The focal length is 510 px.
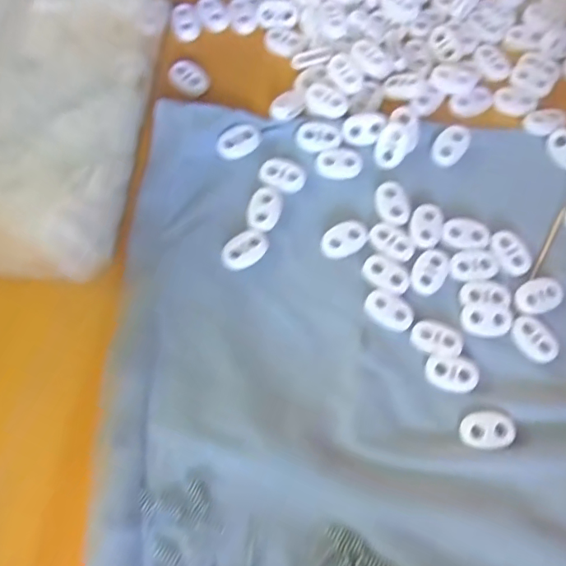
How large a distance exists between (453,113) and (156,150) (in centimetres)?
15.3

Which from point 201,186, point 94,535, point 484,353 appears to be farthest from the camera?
point 201,186

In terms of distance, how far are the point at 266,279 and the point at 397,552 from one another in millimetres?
125

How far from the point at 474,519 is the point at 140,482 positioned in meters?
0.136

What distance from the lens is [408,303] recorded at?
0.233 m

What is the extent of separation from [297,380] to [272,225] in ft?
0.242

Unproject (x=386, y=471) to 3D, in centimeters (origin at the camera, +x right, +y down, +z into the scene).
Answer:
(4.2, 7.7, 20.9)

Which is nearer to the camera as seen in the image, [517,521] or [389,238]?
[517,521]

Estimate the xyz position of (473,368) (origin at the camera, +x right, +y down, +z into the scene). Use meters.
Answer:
(0.083, 0.037, 0.222)

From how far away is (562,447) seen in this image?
213mm

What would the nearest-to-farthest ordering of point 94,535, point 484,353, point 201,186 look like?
point 94,535, point 484,353, point 201,186

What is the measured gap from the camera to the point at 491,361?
0.226 m

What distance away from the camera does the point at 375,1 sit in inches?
11.10

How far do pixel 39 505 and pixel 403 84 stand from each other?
0.844 feet

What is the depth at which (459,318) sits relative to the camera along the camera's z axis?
23.2 centimetres

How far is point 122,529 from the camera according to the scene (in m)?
0.203

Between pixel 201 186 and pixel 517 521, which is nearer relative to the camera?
pixel 517 521

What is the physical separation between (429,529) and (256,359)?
97 millimetres

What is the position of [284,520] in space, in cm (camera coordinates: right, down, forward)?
(0.0, 9.6, 20.7)

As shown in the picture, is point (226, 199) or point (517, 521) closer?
point (517, 521)

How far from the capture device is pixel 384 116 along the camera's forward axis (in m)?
0.253

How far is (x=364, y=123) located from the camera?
25.5 cm

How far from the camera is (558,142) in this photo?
0.255m
